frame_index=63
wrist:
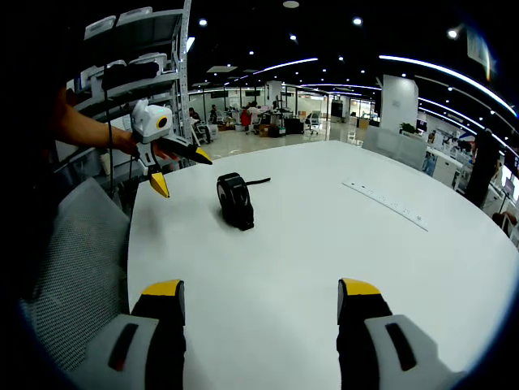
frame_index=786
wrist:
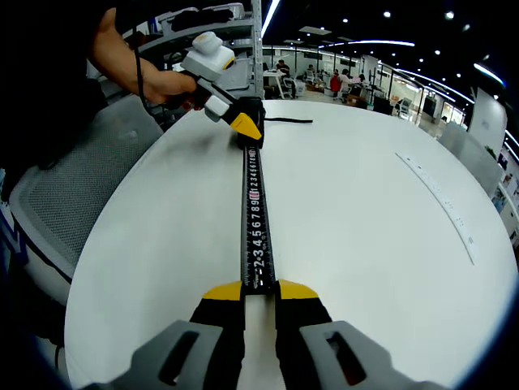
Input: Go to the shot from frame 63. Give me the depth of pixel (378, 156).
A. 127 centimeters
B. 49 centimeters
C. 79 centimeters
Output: C
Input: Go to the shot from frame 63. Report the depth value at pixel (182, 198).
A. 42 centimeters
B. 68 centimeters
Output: A
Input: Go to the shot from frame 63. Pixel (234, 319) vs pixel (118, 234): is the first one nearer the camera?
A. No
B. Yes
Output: B
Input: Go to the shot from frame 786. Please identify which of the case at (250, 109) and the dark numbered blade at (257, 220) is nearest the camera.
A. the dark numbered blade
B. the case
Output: A
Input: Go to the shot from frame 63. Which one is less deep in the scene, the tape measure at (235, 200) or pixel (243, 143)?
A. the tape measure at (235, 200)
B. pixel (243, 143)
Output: A
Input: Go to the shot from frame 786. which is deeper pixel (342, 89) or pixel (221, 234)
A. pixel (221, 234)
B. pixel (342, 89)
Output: B
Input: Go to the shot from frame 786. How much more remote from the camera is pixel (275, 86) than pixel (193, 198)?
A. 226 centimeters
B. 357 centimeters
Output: B
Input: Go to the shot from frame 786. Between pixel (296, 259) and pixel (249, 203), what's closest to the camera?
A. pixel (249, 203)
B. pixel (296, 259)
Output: B
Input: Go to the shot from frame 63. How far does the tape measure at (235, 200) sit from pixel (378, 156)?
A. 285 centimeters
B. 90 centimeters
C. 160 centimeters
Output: B
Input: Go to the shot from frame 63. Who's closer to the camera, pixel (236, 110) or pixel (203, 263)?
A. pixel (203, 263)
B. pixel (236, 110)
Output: A
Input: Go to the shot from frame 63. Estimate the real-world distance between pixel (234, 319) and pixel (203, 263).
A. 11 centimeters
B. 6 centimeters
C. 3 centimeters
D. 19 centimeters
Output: A
